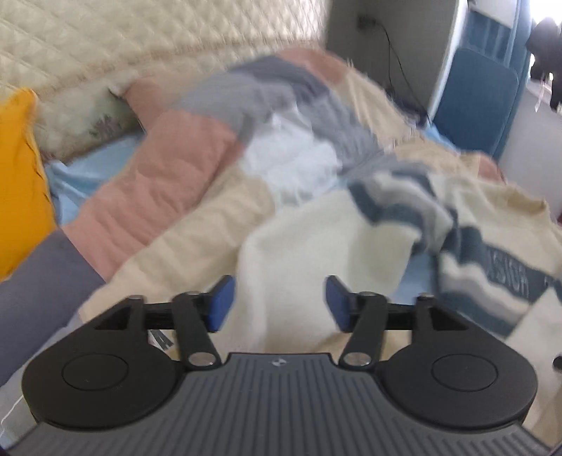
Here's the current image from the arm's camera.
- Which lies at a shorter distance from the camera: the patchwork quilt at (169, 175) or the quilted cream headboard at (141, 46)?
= patchwork quilt
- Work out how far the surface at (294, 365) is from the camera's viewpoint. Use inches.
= 2.3
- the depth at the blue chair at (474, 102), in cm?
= 93.5
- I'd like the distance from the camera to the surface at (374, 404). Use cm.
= 4.5
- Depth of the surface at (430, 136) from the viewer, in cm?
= 62.0
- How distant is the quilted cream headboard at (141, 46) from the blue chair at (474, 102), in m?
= 1.347
